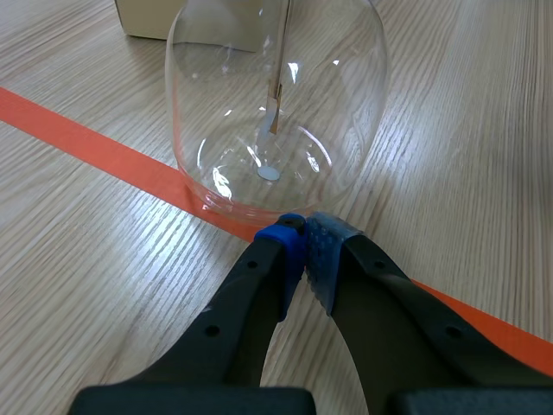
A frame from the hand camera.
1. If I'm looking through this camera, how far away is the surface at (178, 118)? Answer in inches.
7.2
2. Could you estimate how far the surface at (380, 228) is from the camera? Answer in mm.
172
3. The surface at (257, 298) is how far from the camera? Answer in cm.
7.9
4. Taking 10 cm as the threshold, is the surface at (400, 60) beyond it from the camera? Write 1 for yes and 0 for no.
1
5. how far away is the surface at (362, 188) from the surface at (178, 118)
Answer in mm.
107
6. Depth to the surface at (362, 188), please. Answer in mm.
184
